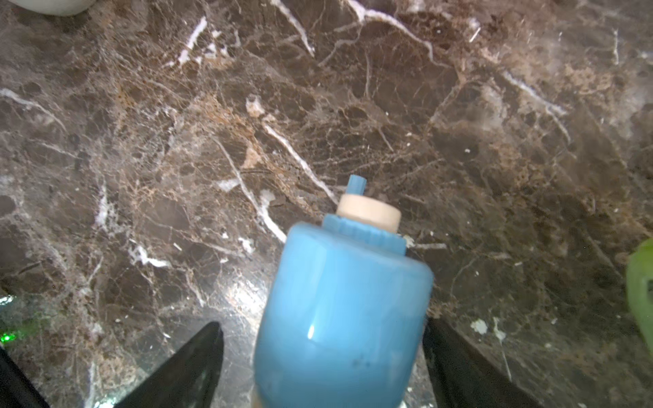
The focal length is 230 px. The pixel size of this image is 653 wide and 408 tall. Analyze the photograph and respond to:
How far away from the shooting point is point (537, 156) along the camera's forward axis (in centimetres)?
15.1

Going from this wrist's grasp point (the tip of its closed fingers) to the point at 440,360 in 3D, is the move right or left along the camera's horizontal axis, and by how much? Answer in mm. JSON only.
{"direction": "right", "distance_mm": 42}

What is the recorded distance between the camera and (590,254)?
143 millimetres

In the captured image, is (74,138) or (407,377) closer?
(407,377)

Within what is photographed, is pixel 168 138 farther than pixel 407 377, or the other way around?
pixel 168 138

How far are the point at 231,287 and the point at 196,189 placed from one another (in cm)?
6.8

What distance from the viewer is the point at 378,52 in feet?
0.541

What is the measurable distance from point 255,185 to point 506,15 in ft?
0.693

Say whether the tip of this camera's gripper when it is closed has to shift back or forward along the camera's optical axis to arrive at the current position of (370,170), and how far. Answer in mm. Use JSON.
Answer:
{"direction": "forward", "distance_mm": 61}

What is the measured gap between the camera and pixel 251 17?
0.569 feet

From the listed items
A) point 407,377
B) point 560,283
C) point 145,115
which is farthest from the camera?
point 145,115

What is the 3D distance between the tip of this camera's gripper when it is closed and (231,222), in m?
0.098

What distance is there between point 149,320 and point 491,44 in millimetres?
296

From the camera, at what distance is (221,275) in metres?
0.154

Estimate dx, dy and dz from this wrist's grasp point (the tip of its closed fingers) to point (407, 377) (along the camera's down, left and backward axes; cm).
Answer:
(0.3, -2.7, 2.0)

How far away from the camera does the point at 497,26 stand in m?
0.162

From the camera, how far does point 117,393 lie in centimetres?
15.0

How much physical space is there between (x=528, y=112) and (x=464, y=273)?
111mm

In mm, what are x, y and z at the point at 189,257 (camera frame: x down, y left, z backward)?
(35, 93, -157)

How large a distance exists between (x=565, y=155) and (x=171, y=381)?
9.13 inches

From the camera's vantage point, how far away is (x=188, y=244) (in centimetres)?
15.8

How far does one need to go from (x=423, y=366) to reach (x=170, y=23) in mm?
290

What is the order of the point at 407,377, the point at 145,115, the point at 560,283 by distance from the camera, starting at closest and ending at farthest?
1. the point at 407,377
2. the point at 560,283
3. the point at 145,115

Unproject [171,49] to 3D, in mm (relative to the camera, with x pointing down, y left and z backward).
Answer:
(-109, 118, -174)

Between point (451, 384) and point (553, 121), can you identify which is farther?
point (553, 121)

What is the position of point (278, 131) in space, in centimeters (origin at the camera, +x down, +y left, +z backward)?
(-4.7, 3.3, -16.2)

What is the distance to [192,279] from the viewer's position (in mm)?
155
